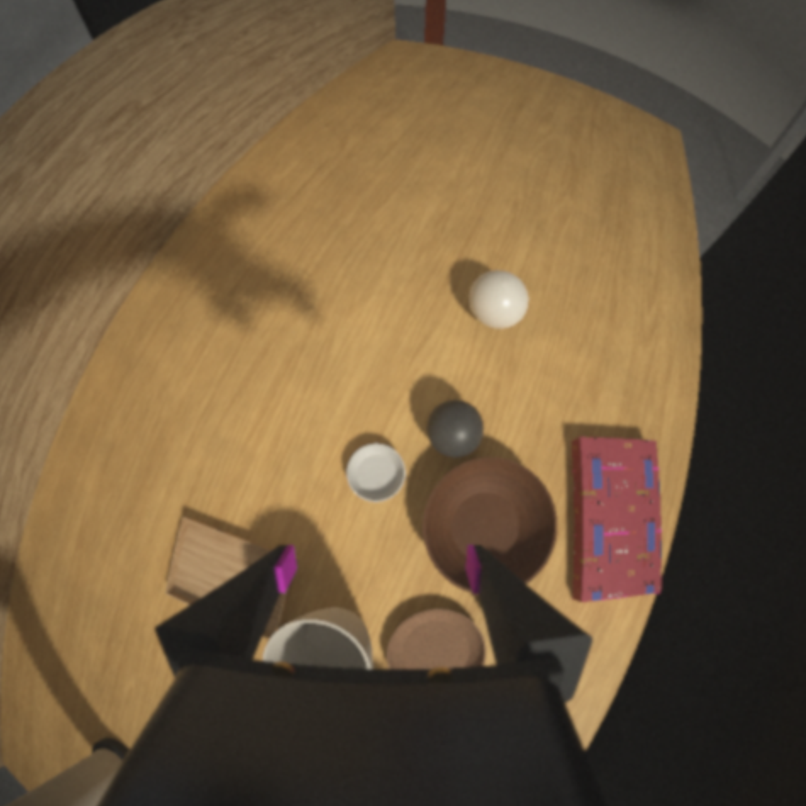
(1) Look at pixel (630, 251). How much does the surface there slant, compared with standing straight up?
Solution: ~90 degrees
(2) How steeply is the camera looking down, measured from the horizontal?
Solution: ~71 degrees
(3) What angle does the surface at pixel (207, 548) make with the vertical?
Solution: ~90 degrees
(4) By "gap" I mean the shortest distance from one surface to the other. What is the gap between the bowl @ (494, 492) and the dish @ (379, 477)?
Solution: ~33 mm
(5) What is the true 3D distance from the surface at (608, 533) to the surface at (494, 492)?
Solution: ~130 mm
